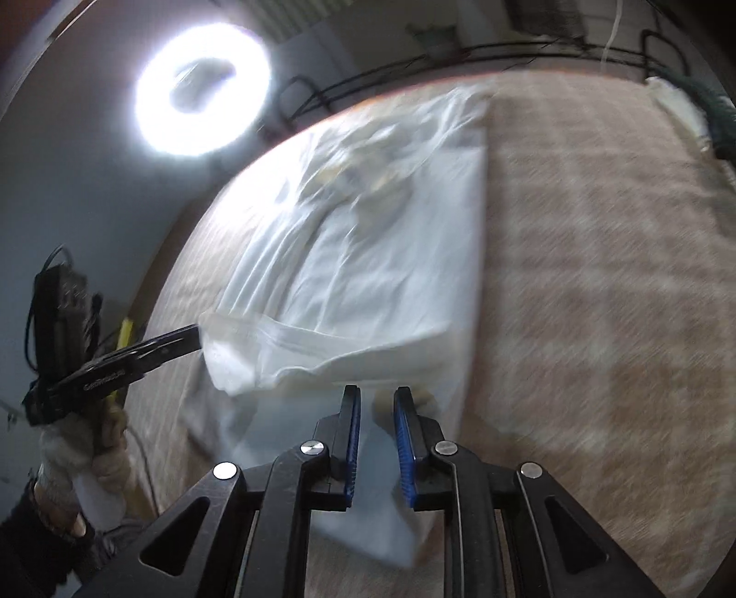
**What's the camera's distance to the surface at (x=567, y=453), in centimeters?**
8.4 centimeters

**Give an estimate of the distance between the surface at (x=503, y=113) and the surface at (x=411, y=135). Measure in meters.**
0.097 meters

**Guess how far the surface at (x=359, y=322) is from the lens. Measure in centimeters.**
15.6 centimeters

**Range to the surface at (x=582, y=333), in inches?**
4.0 inches

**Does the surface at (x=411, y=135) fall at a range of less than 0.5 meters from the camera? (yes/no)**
yes

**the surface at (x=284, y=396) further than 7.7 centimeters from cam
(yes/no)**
yes

